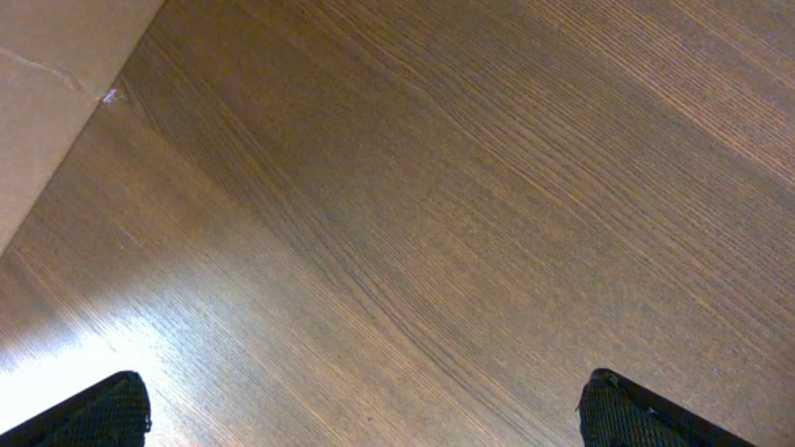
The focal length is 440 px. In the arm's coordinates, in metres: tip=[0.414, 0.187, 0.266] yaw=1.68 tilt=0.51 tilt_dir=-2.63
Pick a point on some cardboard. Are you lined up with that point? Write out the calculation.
Cardboard: at (31, 46)
Spot straight below the gripper: (440, 282)
Error right in the picture ≈ -0.331 m
Error up in the picture ≈ 0.192 m
Picture right, in the arm's axes = (cos(yaw), sin(yaw)) = (cos(1.68), sin(1.68)) = (-0.109, 0.994)
Picture up, in the arm's axes = (-sin(yaw), cos(yaw)) = (-0.994, -0.109)
Move = error right × picture right + error up × picture up = -0.331 × (-0.109, 0.994) + 0.192 × (-0.994, -0.109) = (-0.155, -0.350) m
New position = tip + move = (0.414, 0.187) + (-0.155, -0.350) = (0.259, -0.163) m
Distance to move = √((-0.155)² + (-0.350)²) = 0.383 m
Lined up (within 0.02 m)? 0.383 ≥ 0.02, so no
